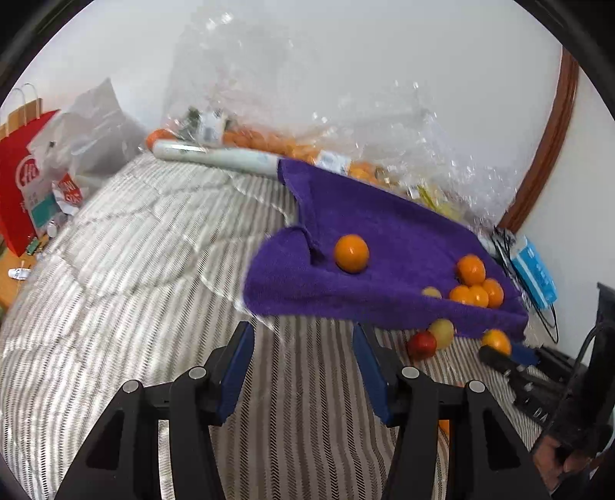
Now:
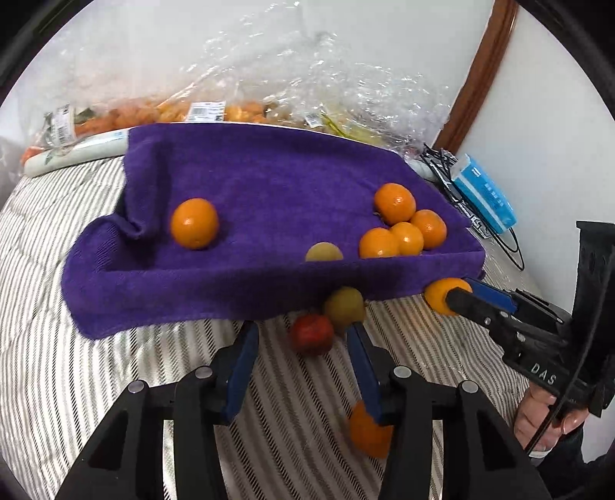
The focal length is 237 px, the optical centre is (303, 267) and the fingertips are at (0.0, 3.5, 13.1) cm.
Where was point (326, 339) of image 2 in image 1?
[433, 348]
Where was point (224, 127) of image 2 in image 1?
[355, 184]
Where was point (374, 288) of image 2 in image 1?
[457, 325]
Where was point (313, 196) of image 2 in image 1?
[415, 255]
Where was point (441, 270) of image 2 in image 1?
[498, 323]
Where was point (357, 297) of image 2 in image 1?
[451, 327]
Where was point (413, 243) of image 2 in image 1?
[482, 301]
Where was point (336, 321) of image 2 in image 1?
[436, 340]
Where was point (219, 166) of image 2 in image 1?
[350, 215]
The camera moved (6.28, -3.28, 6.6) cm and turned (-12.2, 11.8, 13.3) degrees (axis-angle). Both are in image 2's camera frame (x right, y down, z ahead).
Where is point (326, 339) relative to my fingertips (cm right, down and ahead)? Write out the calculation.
In image 1: (433, 348)
Lens distortion: too large to triangulate
Estimated depth ~ 12.2 cm
Right of the camera ~ 1.2 cm
Down from the camera ~ 3.9 cm
Offset = (right, down, depth) - fingertips = (1.2, 3.9, 12.2) - (0.0, 3.5, 13.1) = (1.2, 0.4, -0.9) cm
Between the fingers? yes
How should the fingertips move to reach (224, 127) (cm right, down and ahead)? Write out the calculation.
In image 1: (355, 184)
Lens distortion: too large to triangulate
Estimated depth ~ 21.8 cm
Right of the camera ~ -8.8 cm
Down from the camera ~ -15.4 cm
Offset = (right, down, depth) - fingertips = (-8.8, -15.4, 21.8) - (0.0, 3.5, 13.1) = (-8.8, -18.9, 8.7) cm
Between the fingers? no
